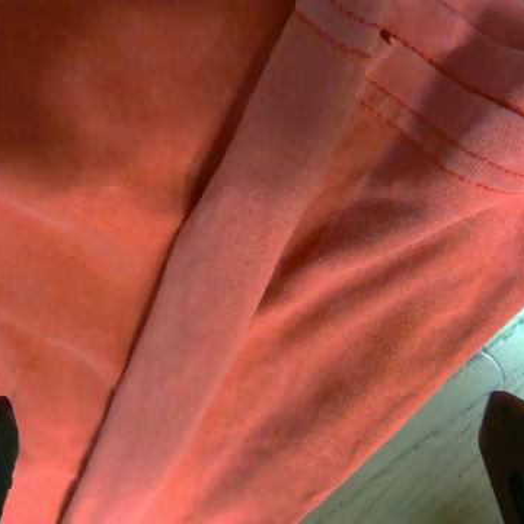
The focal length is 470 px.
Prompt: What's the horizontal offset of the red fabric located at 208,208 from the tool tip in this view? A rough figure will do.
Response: left: 1cm

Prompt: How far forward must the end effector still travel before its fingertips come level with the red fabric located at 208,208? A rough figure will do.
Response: 7cm

